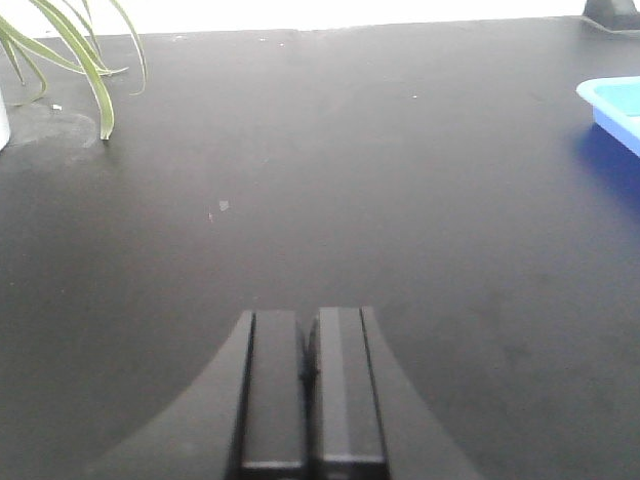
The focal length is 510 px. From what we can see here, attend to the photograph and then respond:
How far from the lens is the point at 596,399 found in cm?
25.5

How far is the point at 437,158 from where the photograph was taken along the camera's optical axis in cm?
44.4

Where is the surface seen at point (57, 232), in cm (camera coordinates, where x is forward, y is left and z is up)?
(37.1, 19.4, 0.6)

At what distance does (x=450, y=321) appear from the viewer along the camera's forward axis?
0.30 meters

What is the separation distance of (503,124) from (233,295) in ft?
1.07

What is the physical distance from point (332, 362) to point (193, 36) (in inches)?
29.57

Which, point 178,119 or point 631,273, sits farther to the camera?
point 178,119

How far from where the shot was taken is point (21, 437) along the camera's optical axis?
0.24 m

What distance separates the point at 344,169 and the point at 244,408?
35.7cm

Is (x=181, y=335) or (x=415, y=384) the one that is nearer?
(x=415, y=384)

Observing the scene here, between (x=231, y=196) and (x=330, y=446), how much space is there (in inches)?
13.35

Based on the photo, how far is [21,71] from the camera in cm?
63.2

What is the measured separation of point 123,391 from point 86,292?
0.09 metres

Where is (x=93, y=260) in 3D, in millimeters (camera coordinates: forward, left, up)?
(345, 155, -14)

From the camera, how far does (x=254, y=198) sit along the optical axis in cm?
40.2

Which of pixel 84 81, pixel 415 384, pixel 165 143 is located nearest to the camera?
pixel 415 384

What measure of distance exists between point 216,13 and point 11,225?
51.3 cm

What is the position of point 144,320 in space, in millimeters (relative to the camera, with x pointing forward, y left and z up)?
(300, 104, -48)

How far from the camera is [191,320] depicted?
30.0cm

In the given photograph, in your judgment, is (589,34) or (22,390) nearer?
(22,390)

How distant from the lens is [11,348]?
0.29 m

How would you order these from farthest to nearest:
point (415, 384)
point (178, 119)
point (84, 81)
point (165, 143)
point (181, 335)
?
point (84, 81) → point (178, 119) → point (165, 143) → point (181, 335) → point (415, 384)

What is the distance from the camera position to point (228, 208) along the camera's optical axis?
39.0cm
